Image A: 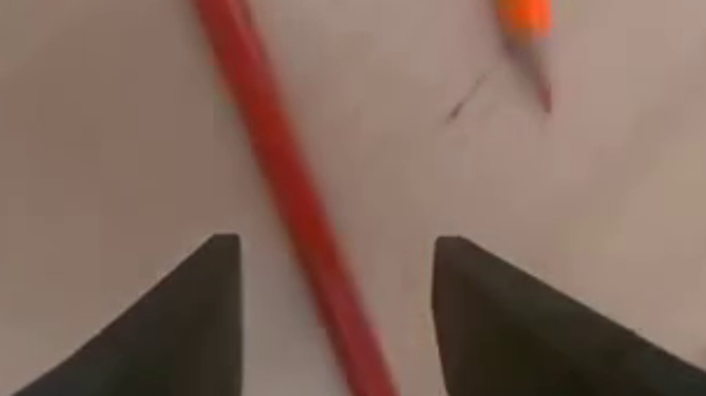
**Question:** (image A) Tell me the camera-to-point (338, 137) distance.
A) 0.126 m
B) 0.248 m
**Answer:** A) 0.126 m

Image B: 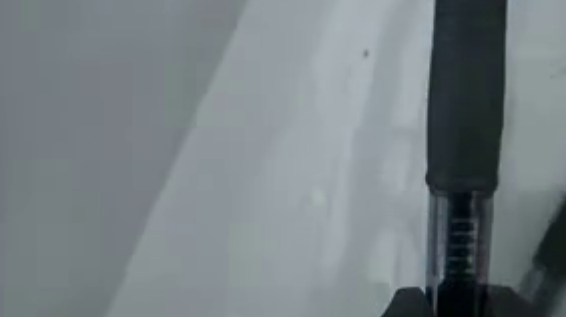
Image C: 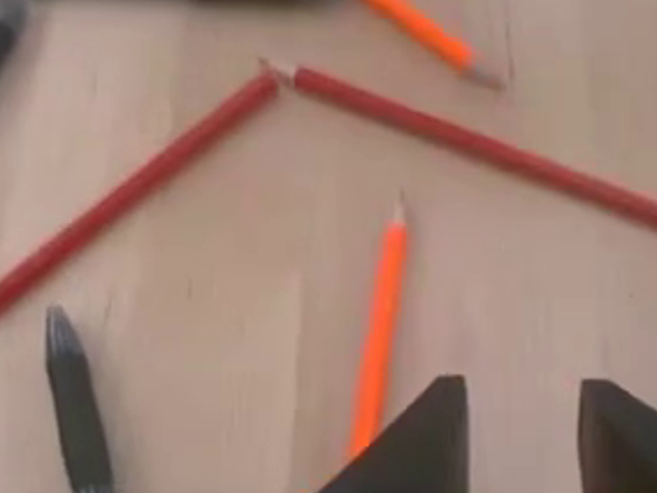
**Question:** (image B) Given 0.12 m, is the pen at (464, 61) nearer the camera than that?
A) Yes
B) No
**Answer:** A) Yes

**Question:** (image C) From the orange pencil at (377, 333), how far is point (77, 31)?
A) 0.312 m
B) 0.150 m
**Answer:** B) 0.150 m

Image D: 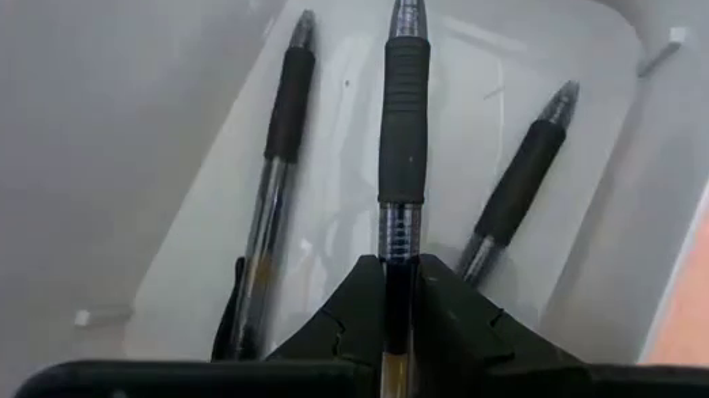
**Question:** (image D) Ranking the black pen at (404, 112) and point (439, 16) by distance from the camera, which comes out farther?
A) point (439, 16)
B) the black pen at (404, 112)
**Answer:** A) point (439, 16)

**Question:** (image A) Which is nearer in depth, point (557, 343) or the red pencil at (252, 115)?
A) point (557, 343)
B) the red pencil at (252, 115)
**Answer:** A) point (557, 343)

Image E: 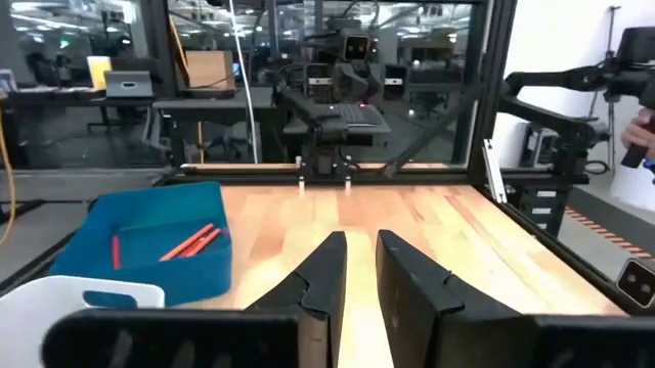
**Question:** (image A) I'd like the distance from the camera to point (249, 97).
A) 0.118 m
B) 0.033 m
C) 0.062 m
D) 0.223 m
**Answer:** A) 0.118 m

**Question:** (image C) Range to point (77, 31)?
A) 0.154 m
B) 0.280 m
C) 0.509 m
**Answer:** B) 0.280 m

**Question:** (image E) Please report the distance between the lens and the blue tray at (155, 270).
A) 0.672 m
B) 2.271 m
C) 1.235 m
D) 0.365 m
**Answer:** D) 0.365 m

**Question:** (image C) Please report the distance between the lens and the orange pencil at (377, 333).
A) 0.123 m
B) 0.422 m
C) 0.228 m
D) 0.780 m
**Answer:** C) 0.228 m

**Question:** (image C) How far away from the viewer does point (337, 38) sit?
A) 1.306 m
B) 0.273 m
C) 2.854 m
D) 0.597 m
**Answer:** B) 0.273 m

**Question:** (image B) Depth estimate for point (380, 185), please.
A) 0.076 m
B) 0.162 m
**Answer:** B) 0.162 m

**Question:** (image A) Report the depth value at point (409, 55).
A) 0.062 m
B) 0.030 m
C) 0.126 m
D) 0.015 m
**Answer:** C) 0.126 m

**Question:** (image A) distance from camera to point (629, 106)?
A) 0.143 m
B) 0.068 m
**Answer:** A) 0.143 m

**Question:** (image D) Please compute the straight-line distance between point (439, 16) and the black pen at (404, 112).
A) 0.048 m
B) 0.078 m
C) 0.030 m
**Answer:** B) 0.078 m

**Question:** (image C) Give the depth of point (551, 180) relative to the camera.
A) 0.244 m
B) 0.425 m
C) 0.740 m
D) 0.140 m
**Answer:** A) 0.244 m

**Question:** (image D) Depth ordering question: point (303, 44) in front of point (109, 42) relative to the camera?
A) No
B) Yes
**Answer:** A) No

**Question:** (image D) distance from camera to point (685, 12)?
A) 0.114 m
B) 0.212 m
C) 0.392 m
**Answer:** A) 0.114 m

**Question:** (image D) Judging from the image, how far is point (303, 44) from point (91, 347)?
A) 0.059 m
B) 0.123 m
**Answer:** B) 0.123 m

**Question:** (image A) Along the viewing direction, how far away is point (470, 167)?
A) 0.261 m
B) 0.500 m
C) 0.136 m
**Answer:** C) 0.136 m

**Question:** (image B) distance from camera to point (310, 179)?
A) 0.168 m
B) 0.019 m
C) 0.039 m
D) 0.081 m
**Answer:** A) 0.168 m

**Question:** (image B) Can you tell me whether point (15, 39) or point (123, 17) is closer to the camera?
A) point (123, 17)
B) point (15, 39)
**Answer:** B) point (15, 39)

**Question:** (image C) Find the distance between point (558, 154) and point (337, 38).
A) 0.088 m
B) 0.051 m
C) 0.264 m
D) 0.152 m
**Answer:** A) 0.088 m

